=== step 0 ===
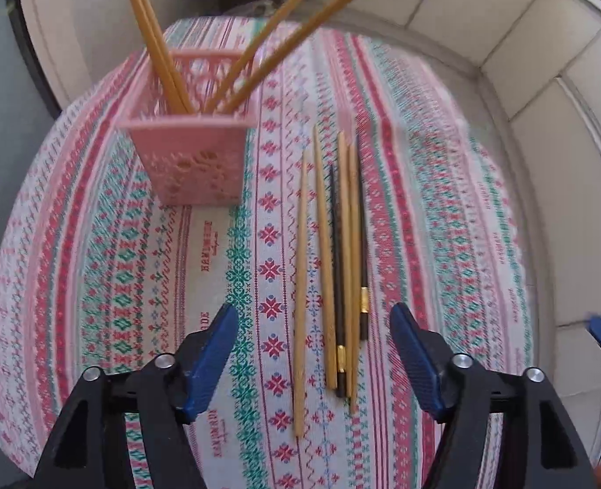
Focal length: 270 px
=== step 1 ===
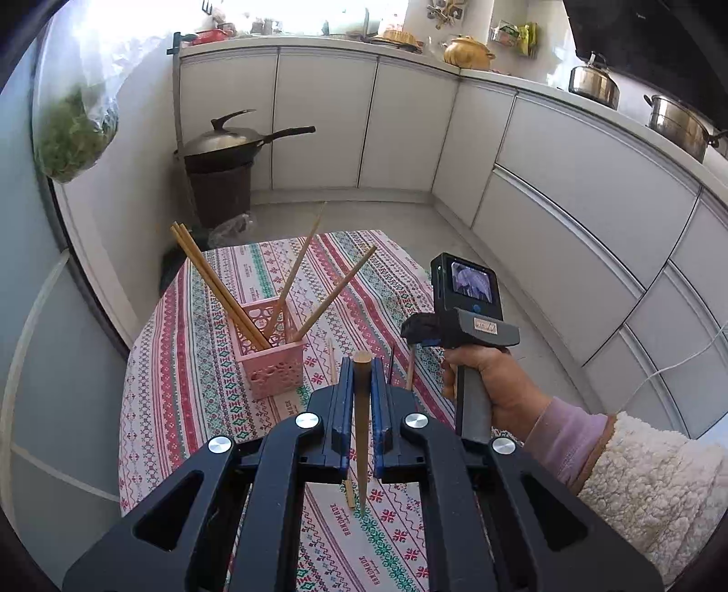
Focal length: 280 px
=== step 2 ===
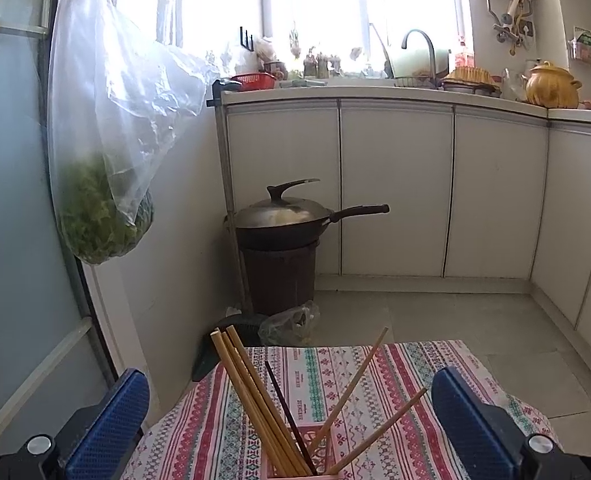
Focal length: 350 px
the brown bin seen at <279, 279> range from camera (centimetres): 107.3
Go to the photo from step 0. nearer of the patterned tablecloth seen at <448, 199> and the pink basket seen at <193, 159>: pink basket
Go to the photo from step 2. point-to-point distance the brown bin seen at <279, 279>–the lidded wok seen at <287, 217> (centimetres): 20.5
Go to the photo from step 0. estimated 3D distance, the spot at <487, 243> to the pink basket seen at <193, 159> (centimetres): 27.9
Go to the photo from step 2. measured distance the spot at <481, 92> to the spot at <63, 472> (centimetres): 152.1
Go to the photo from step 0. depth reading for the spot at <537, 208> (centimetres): 62.0
